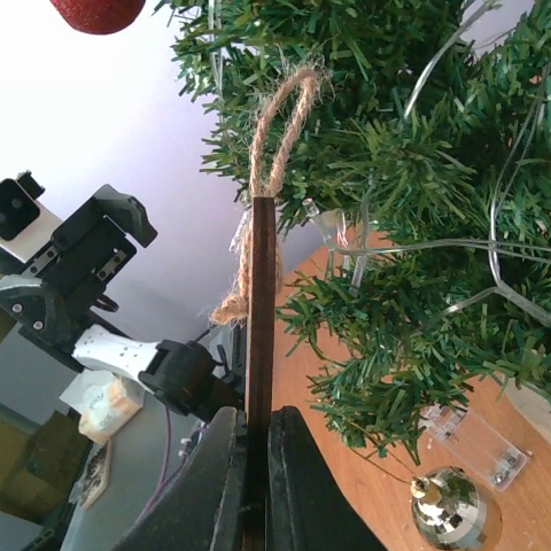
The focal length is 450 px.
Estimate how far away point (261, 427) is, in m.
0.081
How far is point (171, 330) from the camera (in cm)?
97.6
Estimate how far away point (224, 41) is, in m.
0.158
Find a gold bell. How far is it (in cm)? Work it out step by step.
Pixel: (456, 513)
Edges: (412, 509), (499, 509)
Size in pixels = 499 − 412 = 87 px
True size ≈ 3.7 cm
Distance = focal length × true size ÷ size in pixels = 450 × 3.7 ÷ 87 = 19.1 cm
